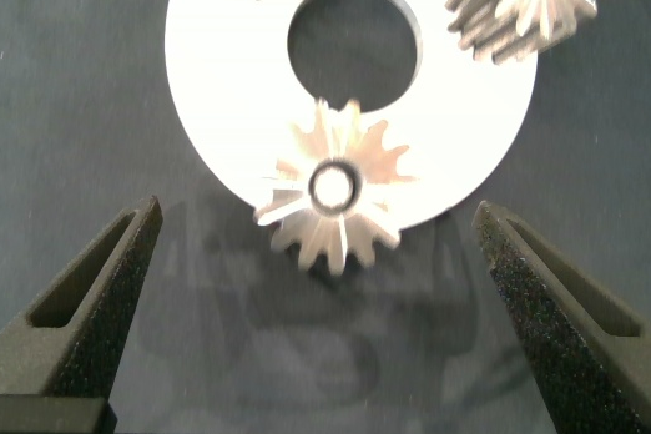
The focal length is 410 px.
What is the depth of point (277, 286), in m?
0.163
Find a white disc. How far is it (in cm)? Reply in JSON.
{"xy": [454, 117], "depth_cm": 15.3}
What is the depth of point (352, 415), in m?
0.167
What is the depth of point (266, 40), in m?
0.147
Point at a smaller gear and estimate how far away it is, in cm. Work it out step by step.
Position in the image: (332, 185)
Opposite edges: (304, 268), (374, 124)
Size in the image = √((374 − 304)² + (268 − 124)²) = 160 px
Physical size ≈ 4.6 cm
Depth = focal length × physical size ÷ size in the image = 410 × 4.6 ÷ 160 = 11.8 cm
